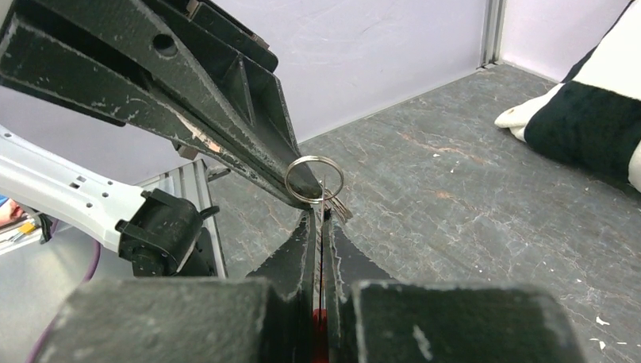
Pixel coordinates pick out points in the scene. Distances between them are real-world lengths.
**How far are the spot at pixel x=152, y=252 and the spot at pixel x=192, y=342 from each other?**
38.0 cm

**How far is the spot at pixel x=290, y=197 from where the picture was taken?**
13.9 cm

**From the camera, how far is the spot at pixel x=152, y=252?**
36.6 cm

